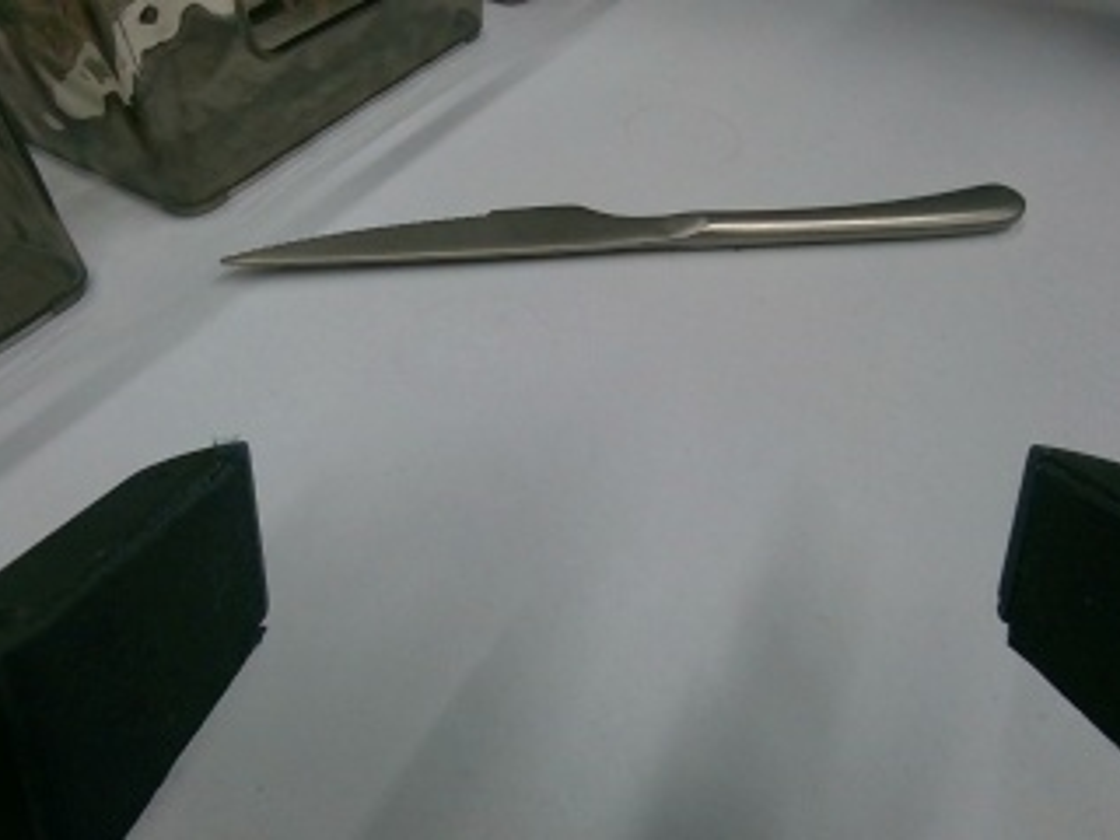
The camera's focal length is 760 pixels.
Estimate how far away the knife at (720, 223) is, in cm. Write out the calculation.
Physical size: about 22.3 cm
Opposite edges: (270, 246), (1025, 208)
Size in the image = sqrt((1025 - 270)^2 + (246 - 208)^2) = 756 px
Depth = focal length * physical size / size in the image = 760 * 22.3 / 756 = 22.4 cm
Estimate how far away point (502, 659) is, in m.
0.141
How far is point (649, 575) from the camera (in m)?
0.154
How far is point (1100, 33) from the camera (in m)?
0.332
